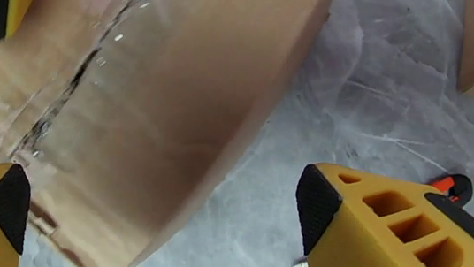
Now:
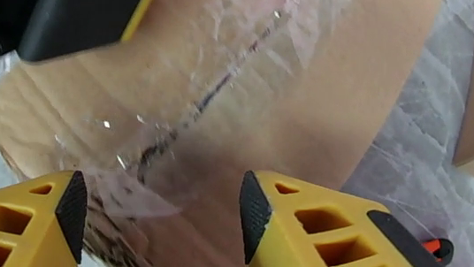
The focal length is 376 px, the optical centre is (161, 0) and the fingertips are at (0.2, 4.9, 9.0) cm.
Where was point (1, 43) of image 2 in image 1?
out of view
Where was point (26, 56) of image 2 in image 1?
out of view
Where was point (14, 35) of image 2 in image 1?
out of view
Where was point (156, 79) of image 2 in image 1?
[43, 61]
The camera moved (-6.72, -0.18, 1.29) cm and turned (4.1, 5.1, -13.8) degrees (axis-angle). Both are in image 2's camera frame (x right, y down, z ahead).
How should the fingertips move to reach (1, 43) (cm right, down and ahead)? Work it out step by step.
Same point in image 1: out of view, so can't triangulate
Estimated depth ≈ 10.3 cm
Right of the camera ≈ -4.7 cm
Down from the camera ≈ 1.3 cm
Offset = (right, down, depth) - fingertips = (-4.7, 1.3, 10.3) - (0.2, 4.9, 9.0) = (-4.9, -3.6, 1.3) cm
Would closing now pinch that exact spot? no
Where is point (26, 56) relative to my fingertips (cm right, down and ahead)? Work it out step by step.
Same point in image 1: out of view, so can't triangulate
Estimated depth ≈ 10.6 cm
Right of the camera ≈ -4.0 cm
Down from the camera ≈ 1.7 cm
Offset = (right, down, depth) - fingertips = (-4.0, 1.7, 10.6) - (0.2, 4.9, 9.0) = (-4.2, -3.2, 1.6) cm
Would closing now pinch that exact spot? no
